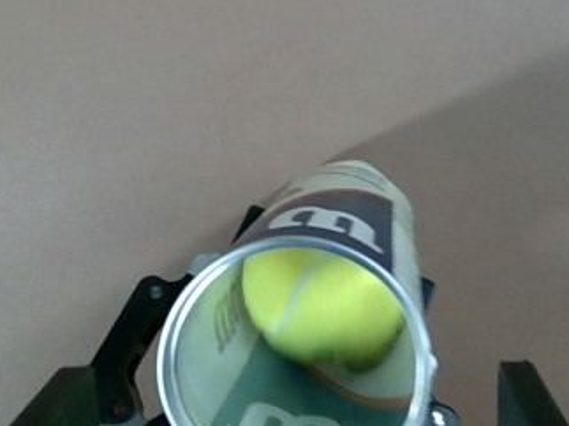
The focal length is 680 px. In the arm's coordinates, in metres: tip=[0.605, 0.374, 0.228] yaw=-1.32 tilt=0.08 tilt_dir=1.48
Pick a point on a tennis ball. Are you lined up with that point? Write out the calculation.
Tennis ball: pixel (317, 305)
Going straight down, the gripper lands at: (326, 278)
Error right in the image ≈ -0.004 m
Error up in the image ≈ -0.011 m
Image right, in the arm's axes = (cos(yaw), sin(yaw)) = (cos(-1.32), sin(-1.32)) = (0.248, -0.969)
Image up, in the arm's axes = (-sin(yaw), cos(yaw)) = (0.969, 0.248)
Move = error right × image right + error up × image up = -0.004 × (0.248, -0.969) + (-0.011) × (0.969, 0.248) = (-0.012, 0.001) m
New position = tip + move = (0.605, 0.374) + (-0.012, 0.001) = (0.593, 0.375) m
Distance to move = √((-0.012)² + 0.001²) = 0.012 m
Lined up (within 0.02 m)? 0.012 < 0.02, so yes
